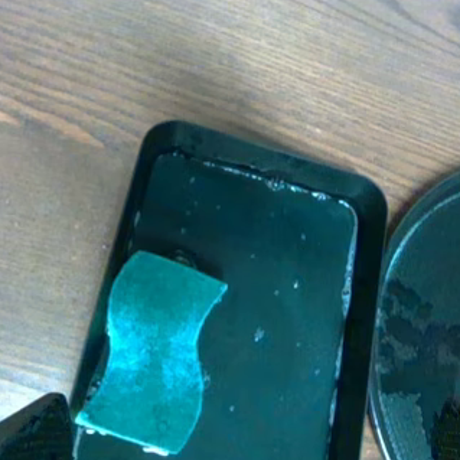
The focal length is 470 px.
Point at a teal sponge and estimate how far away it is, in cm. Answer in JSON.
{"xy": [150, 349], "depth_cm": 29.6}
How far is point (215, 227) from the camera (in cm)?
35.4
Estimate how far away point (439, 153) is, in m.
0.43
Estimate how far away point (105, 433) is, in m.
0.28
